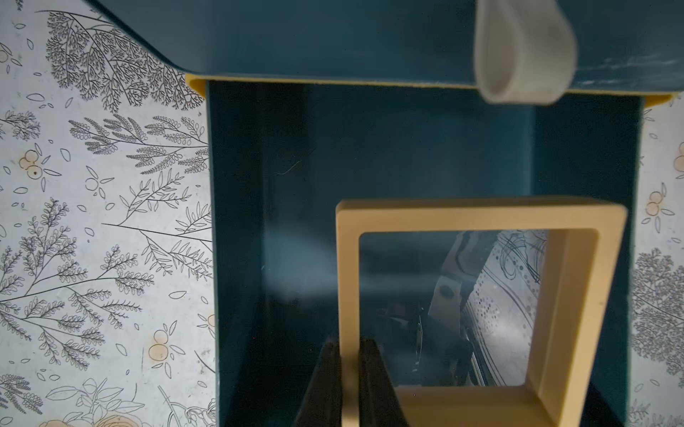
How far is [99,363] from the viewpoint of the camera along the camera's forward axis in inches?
6.51

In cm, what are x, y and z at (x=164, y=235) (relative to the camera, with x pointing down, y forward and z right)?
(1.4, 16.5, -12.6)

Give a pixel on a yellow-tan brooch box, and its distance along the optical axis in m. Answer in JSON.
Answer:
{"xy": [481, 215], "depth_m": 0.074}

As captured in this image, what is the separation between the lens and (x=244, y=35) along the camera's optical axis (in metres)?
0.061

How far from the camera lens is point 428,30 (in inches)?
2.19

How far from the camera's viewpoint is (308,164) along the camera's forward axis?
0.526 ft

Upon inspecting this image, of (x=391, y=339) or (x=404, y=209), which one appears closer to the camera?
(x=404, y=209)

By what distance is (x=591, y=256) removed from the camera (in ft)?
0.265

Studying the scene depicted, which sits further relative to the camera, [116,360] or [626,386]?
[116,360]

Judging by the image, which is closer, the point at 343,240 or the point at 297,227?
the point at 343,240

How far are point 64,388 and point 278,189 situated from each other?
0.198 m

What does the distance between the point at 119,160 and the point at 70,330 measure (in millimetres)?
116

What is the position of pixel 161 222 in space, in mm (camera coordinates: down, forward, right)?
(5, 165, -128)

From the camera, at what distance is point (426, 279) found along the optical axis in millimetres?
165

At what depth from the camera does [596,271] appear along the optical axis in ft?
0.265

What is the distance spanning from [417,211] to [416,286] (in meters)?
0.106

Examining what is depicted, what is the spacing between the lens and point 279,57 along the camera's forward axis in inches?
2.71

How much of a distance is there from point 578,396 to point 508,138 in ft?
0.443
